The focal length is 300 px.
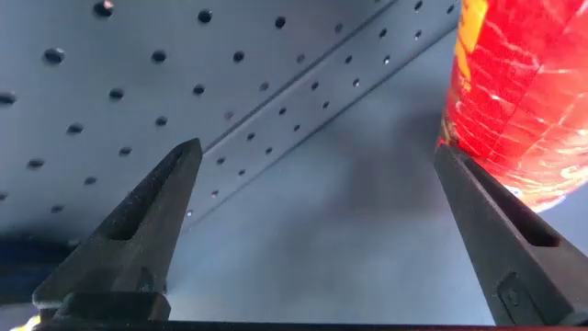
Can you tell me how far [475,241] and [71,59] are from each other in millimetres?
156

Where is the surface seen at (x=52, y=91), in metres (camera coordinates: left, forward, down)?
(0.094, 0.115, -0.030)

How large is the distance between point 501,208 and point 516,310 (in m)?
0.029

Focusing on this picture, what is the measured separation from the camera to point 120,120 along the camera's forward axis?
0.140 metres

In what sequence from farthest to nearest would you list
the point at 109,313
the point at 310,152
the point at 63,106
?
the point at 310,152, the point at 63,106, the point at 109,313

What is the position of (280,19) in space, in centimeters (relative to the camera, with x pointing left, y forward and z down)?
(0.7, 14.3, -7.1)

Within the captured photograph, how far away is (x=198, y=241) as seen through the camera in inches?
9.04

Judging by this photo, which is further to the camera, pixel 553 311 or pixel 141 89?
pixel 141 89

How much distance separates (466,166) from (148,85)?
134 millimetres

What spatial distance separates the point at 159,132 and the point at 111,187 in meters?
0.045

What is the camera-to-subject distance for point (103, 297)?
2.53 inches

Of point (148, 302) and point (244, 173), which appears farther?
point (244, 173)

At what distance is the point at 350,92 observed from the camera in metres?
0.208

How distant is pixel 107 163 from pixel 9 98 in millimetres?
51

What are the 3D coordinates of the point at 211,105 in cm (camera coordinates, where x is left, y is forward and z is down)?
(4.4, 16.0, -3.4)

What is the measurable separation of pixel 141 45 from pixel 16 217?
0.375 ft

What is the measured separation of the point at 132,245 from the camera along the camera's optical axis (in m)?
0.077

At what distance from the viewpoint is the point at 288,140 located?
0.709ft

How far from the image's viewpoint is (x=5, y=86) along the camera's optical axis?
0.350 feet

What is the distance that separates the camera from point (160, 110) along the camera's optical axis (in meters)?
0.147

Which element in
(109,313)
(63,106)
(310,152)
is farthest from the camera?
(310,152)

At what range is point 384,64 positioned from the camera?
0.203m

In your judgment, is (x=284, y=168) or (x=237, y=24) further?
(x=284, y=168)
